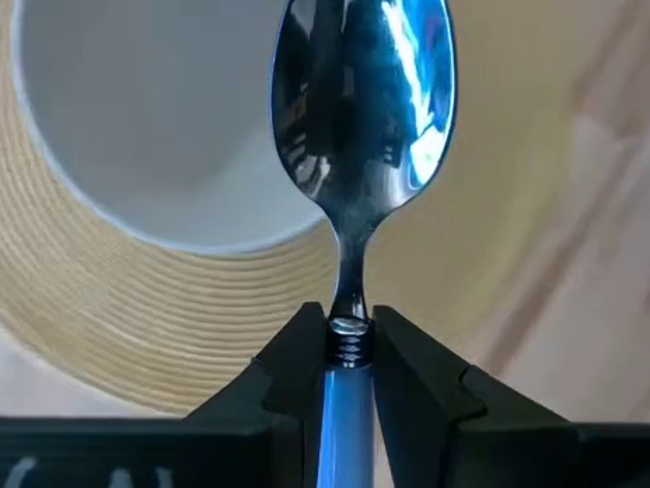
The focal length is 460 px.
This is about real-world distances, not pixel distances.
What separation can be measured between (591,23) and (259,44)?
19.0 centimetres

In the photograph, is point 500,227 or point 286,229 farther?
point 500,227

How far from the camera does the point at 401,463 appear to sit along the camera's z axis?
0.081 metres

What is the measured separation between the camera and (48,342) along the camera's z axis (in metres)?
0.255

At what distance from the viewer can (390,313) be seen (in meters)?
0.102

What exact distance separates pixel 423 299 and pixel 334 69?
194mm

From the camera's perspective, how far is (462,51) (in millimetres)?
258

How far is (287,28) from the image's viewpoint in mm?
102

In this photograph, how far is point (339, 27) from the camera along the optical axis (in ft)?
0.331

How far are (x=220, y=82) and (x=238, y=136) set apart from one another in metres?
0.030

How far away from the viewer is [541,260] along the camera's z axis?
0.908 ft

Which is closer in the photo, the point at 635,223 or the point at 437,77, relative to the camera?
the point at 437,77

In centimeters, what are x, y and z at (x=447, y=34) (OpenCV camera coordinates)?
(2.7, -4.6, 10.2)

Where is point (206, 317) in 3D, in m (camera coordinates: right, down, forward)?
(-0.069, 0.043, 0.263)

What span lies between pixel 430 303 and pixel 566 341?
0.300 ft

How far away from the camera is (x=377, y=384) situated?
0.094 metres

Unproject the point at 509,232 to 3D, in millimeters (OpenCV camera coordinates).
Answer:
(109, -7, 272)

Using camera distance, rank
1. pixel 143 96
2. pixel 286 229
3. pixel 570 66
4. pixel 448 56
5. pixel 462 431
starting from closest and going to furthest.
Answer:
pixel 462 431 < pixel 448 56 < pixel 286 229 < pixel 143 96 < pixel 570 66

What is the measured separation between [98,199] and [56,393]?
0.148 m

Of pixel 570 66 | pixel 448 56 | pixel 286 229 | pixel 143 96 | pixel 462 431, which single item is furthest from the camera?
pixel 570 66

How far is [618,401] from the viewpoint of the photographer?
0.957 ft

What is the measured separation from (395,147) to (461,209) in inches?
6.99

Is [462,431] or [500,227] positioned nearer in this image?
[462,431]
